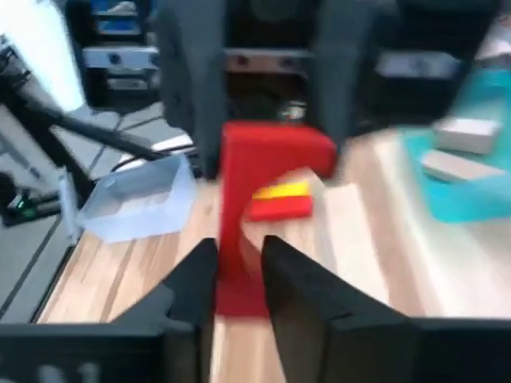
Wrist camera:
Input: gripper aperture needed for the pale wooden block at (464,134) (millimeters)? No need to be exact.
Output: About 41 mm.
